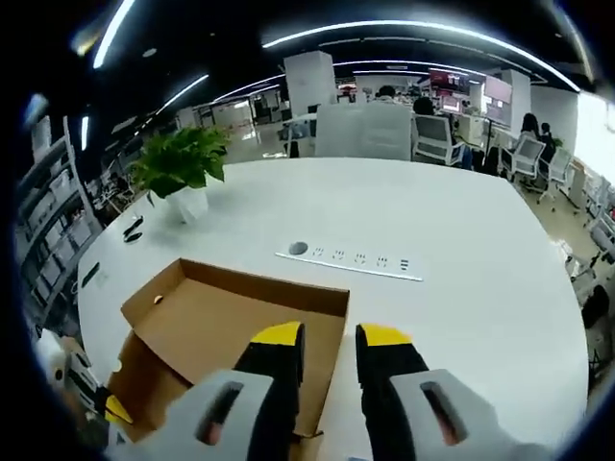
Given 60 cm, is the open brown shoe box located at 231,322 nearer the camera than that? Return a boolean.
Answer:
true
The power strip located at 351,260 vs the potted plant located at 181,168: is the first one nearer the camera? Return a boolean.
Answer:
true
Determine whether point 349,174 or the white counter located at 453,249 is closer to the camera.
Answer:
white counter located at 453,249
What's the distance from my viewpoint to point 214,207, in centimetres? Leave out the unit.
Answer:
64
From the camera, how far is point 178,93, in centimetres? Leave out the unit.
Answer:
315
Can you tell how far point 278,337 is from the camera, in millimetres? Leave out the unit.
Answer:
83
